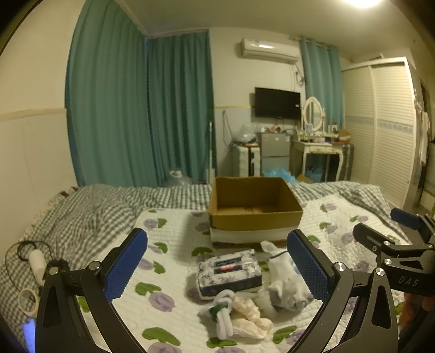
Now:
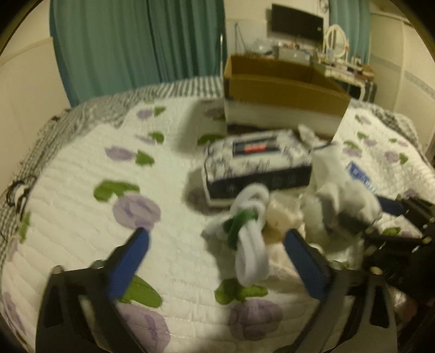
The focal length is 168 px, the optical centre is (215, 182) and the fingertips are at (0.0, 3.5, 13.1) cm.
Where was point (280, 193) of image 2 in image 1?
[241, 292]
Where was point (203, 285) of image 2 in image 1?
[200, 338]
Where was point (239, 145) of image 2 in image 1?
[218, 264]
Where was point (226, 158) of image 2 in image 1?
[210, 274]
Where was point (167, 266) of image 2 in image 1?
[180, 328]
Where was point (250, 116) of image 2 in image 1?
[228, 237]
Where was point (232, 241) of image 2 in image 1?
[214, 318]
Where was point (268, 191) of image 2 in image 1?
[234, 292]
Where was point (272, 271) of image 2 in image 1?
[236, 332]
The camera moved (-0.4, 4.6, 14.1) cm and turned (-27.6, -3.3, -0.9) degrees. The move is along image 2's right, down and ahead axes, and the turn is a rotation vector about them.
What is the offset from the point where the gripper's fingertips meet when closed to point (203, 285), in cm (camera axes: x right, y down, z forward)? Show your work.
Match in image 1: (200, 338)
Lens distortion: too large to triangulate
Depth ≈ 11.8 cm
Right of the camera ≈ -1.0 cm
Down from the camera ≈ 8.3 cm
Offset = (right, down, depth) - fingertips = (-1.0, 8.3, 11.8) - (0.0, 3.5, 13.1) = (-1.0, 4.8, -1.3) cm
Would closing now pinch that exact spot? no
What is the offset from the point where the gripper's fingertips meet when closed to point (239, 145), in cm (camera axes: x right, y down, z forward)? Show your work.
Match in image 1: (218, 264)
Lens distortion: too large to triangulate
Depth ≈ 18.5 cm
Right of the camera = (x - centre x) * depth / focal length = (239 - 215) * 18.5 / 168 = 2.6 cm
Down from the camera = (y - centre y) * depth / focal length = (145 - 182) * 18.5 / 168 = -4.1 cm
Offset = (right, down, depth) - fingertips = (2.6, -4.1, 18.5) - (0.0, 3.5, 13.1) = (2.6, -7.6, 5.4) cm
Would closing now pinch that exact spot? no
